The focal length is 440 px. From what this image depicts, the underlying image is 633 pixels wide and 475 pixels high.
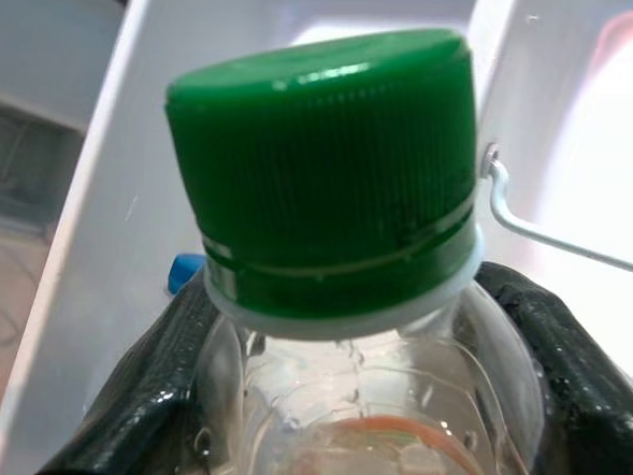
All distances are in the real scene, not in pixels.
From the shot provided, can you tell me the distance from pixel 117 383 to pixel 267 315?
2.2 cm

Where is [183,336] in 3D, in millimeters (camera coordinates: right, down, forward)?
(-20, 15, 66)

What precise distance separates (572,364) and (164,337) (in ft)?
0.194

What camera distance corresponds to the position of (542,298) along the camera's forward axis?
0.071 metres

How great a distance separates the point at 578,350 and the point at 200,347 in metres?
0.056

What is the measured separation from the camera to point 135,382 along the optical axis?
6.1 centimetres

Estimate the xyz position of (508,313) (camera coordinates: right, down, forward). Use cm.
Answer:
(3.1, 1.2, 7.0)

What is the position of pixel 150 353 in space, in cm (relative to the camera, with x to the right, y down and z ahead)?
(-2.4, 1.7, 6.4)

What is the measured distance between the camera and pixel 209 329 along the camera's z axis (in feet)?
0.223

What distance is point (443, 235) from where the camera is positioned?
60 mm

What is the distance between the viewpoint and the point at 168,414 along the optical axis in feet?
0.192

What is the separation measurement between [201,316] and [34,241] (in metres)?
0.412

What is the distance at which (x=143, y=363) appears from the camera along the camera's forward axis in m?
0.063

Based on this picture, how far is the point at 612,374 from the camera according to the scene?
2.35 inches

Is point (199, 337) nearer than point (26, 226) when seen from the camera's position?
Yes

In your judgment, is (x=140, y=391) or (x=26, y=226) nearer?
(x=140, y=391)

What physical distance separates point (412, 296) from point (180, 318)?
0.036 meters

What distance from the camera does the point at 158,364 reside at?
0.206 ft

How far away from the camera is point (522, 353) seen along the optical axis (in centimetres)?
6.5

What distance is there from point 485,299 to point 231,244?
4.2 cm
